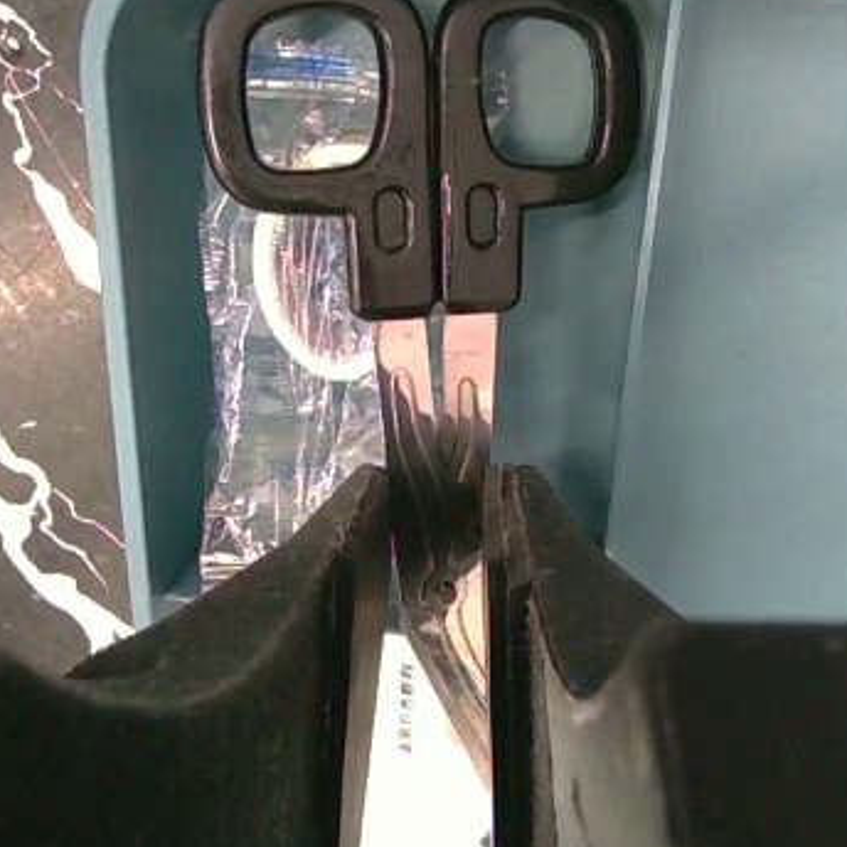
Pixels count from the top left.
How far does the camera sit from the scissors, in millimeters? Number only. 132
